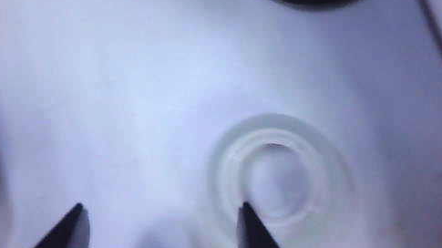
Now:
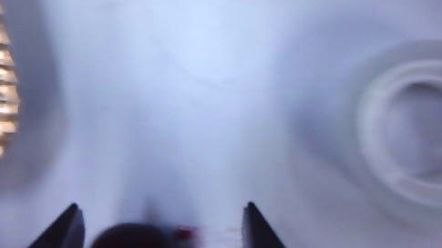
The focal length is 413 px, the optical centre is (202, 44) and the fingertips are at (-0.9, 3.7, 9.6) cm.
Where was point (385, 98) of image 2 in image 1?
[239, 159]
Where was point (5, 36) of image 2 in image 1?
out of view
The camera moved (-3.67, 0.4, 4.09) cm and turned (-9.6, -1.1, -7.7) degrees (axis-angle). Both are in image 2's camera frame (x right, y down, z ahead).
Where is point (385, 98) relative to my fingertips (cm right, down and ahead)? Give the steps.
Same point in image 1: (239, 159)
Lens distortion: small
Corrected for the turn = (239, 159) rotated by (9.6, 1.1, 7.7) degrees = (235, 92)
Parallax in x = 235 - 385 = -150 px
Pixels from centre = 235 - 202 = 33 px
Depth = (focal length * move right - pixels from centre * move ahead) / parallax = (413 * (-3.67) - 33 * 4.09) / (-150) = (-1515.71 - 134.97) / (-150) = -1650.68 / (-150) = 11.0 cm
Right of the camera = (x - centre x) * depth / focal length = (385 - 202) * 11.0 / 413 = 4.9 cm
Down from the camera = (y - centre y) * depth / focal length = (98 - 44) * 11.0 / 413 = 1.4 cm
From the fingertips = (right, down, depth) - fingertips = (4.9, 1.4, 11.0) - (-0.9, 3.7, 9.6) = (5.8, -2.3, 1.4) cm
Would the fingertips close on that exact spot? no
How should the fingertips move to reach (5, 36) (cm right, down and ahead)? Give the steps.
Same point in image 1: out of view, so can't triangulate
Depth ≈ 13.1 cm
Right of the camera = (x - centre x) * depth / focal length = (5 - 202) * 13.1 / 413 = -6.2 cm
Down from the camera = (y - centre y) * depth / focal length = (36 - 44) * 13.1 / 413 = -0.3 cm
From the fingertips = (right, down, depth) - fingertips = (-6.2, -0.3, 13.1) - (-0.9, 3.7, 9.6) = (-5.3, -4.0, 3.5) cm
Would the fingertips close on that exact spot? no
